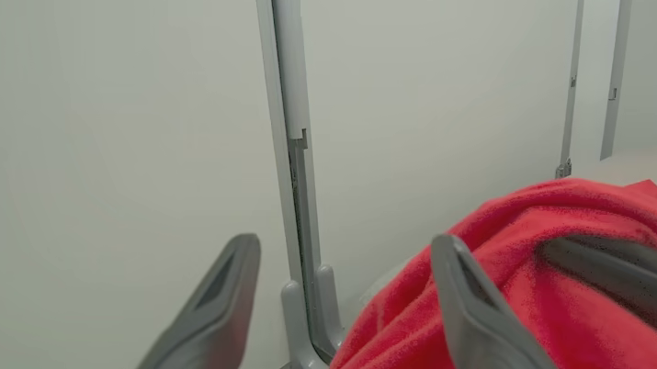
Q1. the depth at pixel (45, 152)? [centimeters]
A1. Maybe 52 cm.

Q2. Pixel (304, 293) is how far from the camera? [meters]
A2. That's 0.85 m.

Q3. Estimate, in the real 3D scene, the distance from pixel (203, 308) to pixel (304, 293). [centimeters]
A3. Best guess: 79 cm.

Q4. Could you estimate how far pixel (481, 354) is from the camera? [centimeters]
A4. Maybe 7 cm.

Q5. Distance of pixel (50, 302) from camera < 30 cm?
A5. No.

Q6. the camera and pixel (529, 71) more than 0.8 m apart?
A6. Yes.

